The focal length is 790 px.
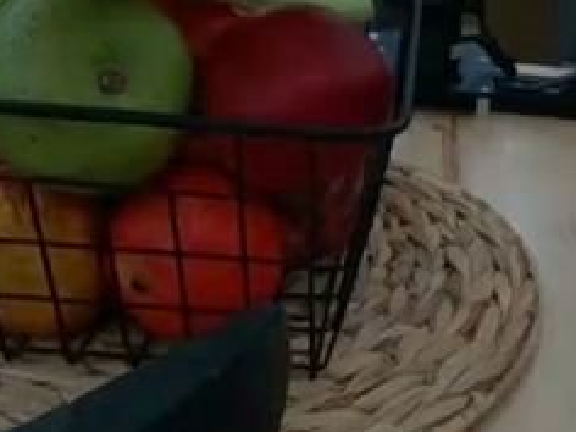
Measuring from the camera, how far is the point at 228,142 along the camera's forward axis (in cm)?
32.4

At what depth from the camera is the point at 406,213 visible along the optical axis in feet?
1.637

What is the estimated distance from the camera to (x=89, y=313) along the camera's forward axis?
0.366 meters

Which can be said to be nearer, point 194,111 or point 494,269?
point 194,111

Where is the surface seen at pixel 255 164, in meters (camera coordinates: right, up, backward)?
(-0.011, 0.020, -0.324)

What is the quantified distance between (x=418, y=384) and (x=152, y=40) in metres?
0.180

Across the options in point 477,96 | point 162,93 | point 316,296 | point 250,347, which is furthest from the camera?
point 477,96

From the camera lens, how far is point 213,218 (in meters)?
0.337

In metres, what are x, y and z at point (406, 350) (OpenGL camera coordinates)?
(0.056, -0.063, -0.372)

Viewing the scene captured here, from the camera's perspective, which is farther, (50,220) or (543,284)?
(543,284)

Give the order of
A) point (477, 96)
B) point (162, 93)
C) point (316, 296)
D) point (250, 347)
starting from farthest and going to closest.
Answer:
1. point (477, 96)
2. point (316, 296)
3. point (162, 93)
4. point (250, 347)

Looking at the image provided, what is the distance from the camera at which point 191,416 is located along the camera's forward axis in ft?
0.271

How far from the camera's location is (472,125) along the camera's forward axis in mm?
683

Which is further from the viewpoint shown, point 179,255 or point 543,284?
point 543,284

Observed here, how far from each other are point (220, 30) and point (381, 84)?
6.8cm

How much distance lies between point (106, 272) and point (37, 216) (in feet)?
0.125

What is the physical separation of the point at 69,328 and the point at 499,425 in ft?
0.618

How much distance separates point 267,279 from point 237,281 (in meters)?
0.012

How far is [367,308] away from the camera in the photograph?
40.5 cm

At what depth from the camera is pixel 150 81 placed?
12.44 inches

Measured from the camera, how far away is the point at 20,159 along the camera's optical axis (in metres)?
0.325

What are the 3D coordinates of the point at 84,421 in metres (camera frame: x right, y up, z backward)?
(-0.017, -0.018, -0.077)
